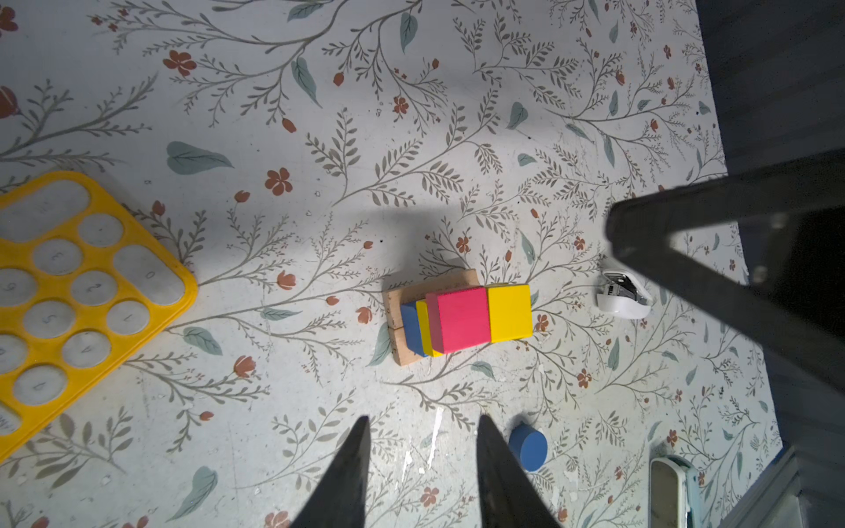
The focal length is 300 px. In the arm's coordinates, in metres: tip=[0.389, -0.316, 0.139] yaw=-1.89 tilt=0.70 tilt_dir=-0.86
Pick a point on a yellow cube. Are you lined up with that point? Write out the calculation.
Yellow cube: at (508, 299)
Spot straight below the gripper: (349, 363)
Error right in the image ≈ 0.075 m
Error up in the image ≈ 0.041 m
Image right, in the arm's axes = (cos(yaw), sin(yaw)) = (cos(-1.89), sin(-1.89)) = (-0.314, -0.949)
Image up, in the arm's axes = (-sin(yaw), cos(yaw)) = (0.949, -0.314)
Move = error right × image right + error up × image up = 0.075 × (-0.314, -0.949) + 0.041 × (0.949, -0.314) = (0.015, -0.084) m
New position = tip + move = (0.389, -0.316) + (0.015, -0.084) = (0.404, -0.400) m
Length of the move = √(0.015² + (-0.084)²) = 0.085 m
Lined up (within 0.02 m)? 0.085 ≥ 0.02, so no
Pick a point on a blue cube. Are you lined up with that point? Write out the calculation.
Blue cube: at (409, 309)
Spot straight below the gripper: (349, 363)
Error right in the image ≈ 0.031 m
Error up in the image ≈ 0.036 m
Image right, in the arm's axes = (cos(yaw), sin(yaw)) = (cos(-1.89), sin(-1.89)) = (-0.314, -0.949)
Image up, in the arm's axes = (-sin(yaw), cos(yaw)) = (0.949, -0.314)
Move = error right × image right + error up × image up = 0.031 × (-0.314, -0.949) + 0.036 × (0.949, -0.314) = (0.024, -0.041) m
New position = tip + move = (0.389, -0.316) + (0.024, -0.041) = (0.413, -0.357) m
Length of the move = √(0.024² + (-0.041)²) = 0.048 m
Lined up (within 0.02 m)? 0.048 ≥ 0.02, so no
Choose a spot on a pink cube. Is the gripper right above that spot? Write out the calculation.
Pink cube: at (459, 316)
Spot straight below the gripper: (349, 363)
Error right in the image ≈ 0.042 m
Error up in the image ≈ 0.033 m
Image right, in the arm's axes = (cos(yaw), sin(yaw)) = (cos(-1.89), sin(-1.89)) = (-0.314, -0.949)
Image up, in the arm's axes = (-sin(yaw), cos(yaw)) = (0.949, -0.314)
Move = error right × image right + error up × image up = 0.042 × (-0.314, -0.949) + 0.033 × (0.949, -0.314) = (0.018, -0.050) m
New position = tip + move = (0.389, -0.316) + (0.018, -0.050) = (0.407, -0.366) m
Length of the move = √(0.018² + (-0.050)²) = 0.053 m
Lined up (within 0.02 m)? 0.053 ≥ 0.02, so no
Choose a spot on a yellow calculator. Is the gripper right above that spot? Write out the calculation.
Yellow calculator: at (95, 288)
Spot straight below the gripper: (349, 363)
Error right in the image ≈ -0.128 m
Error up in the image ≈ 0.047 m
Image right, in the arm's axes = (cos(yaw), sin(yaw)) = (cos(-1.89), sin(-1.89)) = (-0.314, -0.949)
Image up, in the arm's axes = (-sin(yaw), cos(yaw)) = (0.949, -0.314)
Move = error right × image right + error up × image up = -0.128 × (-0.314, -0.949) + 0.047 × (0.949, -0.314) = (0.085, 0.107) m
New position = tip + move = (0.389, -0.316) + (0.085, 0.107) = (0.474, -0.209) m
Length of the move = √(0.085² + 0.107²) = 0.137 m
Lined up (within 0.02 m)? 0.137 ≥ 0.02, so no
